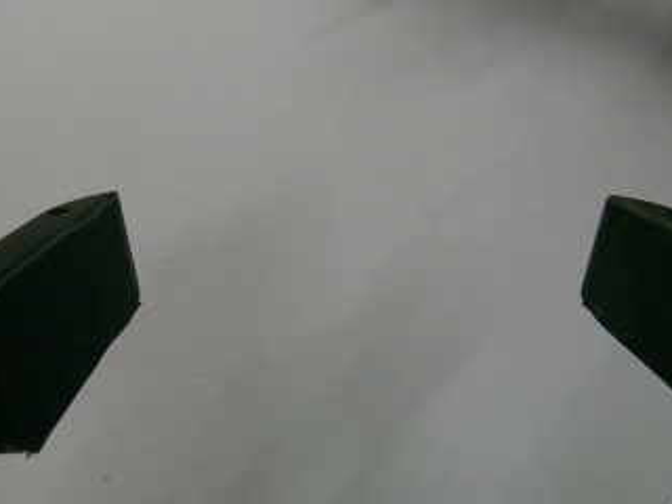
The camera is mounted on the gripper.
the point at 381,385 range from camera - 6.6 inches
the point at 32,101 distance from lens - 9.9 inches
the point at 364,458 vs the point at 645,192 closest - the point at 364,458
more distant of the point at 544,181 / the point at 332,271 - the point at 544,181
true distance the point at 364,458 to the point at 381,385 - 1.0 inches
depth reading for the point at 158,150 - 9.1 inches
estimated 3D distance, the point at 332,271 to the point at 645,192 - 6.3 inches
